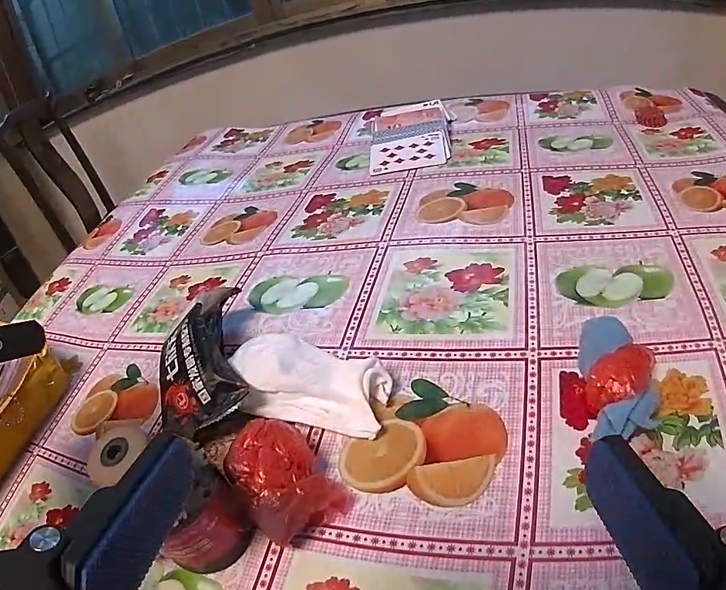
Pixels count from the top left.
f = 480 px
<question>Would the point at column 106, row 333 be more than 90 cm from the camera in this shot? True or false?</question>
<answer>false</answer>
<question>Which one is more distant from the lens: the point at column 440, row 266 or the point at column 159, row 453?</question>
<answer>the point at column 440, row 266</answer>
<question>Guess how far the point at column 362, row 555 is from the lens.</question>
<answer>20.4 cm</answer>
